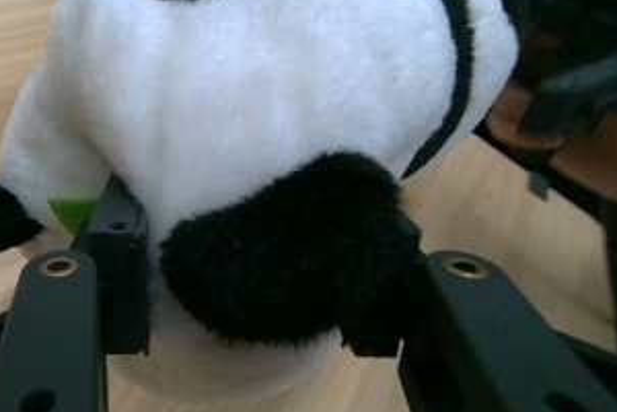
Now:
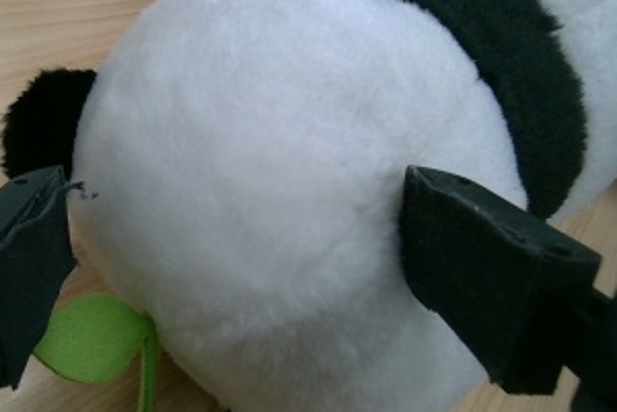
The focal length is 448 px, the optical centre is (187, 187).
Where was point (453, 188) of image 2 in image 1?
on the gripper
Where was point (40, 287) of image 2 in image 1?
on the gripper
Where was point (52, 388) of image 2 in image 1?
out of view
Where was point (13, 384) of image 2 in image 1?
on the gripper
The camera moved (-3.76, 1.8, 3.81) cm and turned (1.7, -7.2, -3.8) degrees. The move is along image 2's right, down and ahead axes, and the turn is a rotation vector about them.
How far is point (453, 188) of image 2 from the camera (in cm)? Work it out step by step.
Match in image 1: it moves with the camera, so can't triangulate
Depth by eye ≈ 8.0 cm
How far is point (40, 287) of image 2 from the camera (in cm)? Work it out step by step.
Match in image 1: it moves with the camera, so can't triangulate
Depth by eye ≈ 8.4 cm
